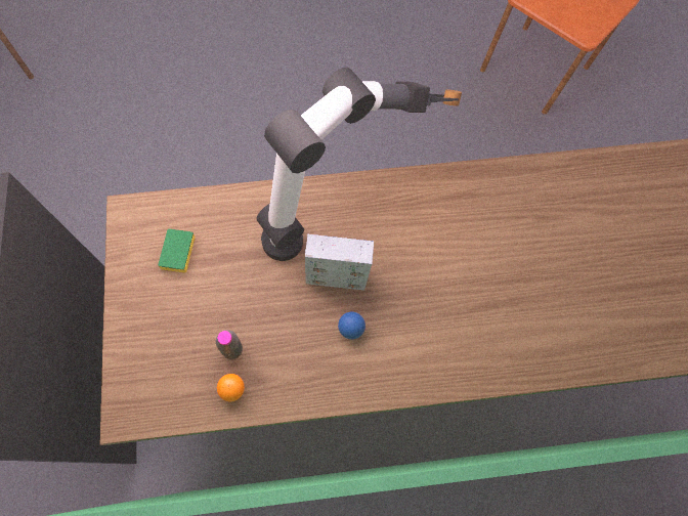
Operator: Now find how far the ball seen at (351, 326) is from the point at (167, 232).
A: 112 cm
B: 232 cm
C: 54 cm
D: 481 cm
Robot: C
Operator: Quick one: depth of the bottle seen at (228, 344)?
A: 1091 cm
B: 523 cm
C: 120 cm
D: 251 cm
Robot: C
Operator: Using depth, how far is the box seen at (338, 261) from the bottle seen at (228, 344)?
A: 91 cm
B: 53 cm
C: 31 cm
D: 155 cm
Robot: C
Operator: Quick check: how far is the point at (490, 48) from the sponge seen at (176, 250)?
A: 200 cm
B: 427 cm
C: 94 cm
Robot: A
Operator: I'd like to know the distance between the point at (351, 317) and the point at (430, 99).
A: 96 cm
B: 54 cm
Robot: B
